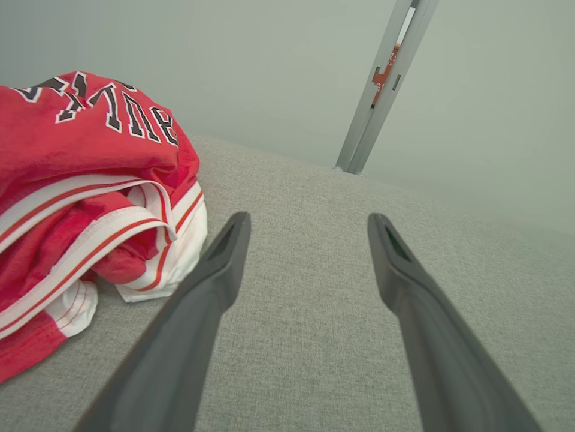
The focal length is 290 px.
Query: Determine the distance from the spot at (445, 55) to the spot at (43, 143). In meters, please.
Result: That's roughly 0.726 meters.
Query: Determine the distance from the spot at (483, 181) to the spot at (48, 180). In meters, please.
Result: That's roughly 0.916 meters.
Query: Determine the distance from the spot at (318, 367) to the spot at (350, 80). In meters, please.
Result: That's roughly 0.620 meters.
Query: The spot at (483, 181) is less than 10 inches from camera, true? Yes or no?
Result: no
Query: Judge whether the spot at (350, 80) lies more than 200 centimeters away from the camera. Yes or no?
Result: no
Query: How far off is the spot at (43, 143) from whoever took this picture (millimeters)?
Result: The spot at (43, 143) sits about 169 millimeters away.
